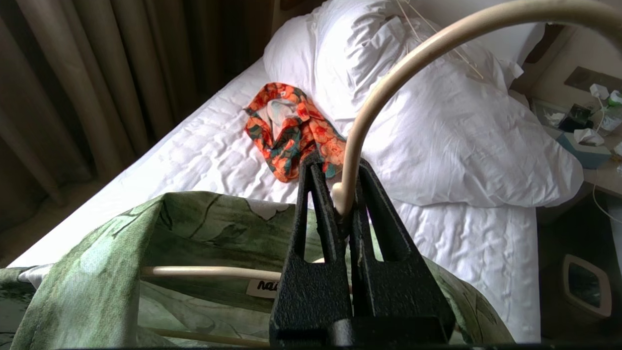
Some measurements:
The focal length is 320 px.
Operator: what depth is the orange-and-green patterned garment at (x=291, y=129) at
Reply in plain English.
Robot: As far as I can tell, the orange-and-green patterned garment at (x=291, y=129) is 95.2 cm from the camera.
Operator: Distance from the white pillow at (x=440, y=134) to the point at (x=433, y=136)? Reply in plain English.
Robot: The Euclidean distance from the point at (x=433, y=136) to the white pillow at (x=440, y=134) measures 2.1 cm.
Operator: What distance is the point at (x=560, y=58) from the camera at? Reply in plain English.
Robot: The point at (x=560, y=58) has a depth from the camera of 144.0 cm.
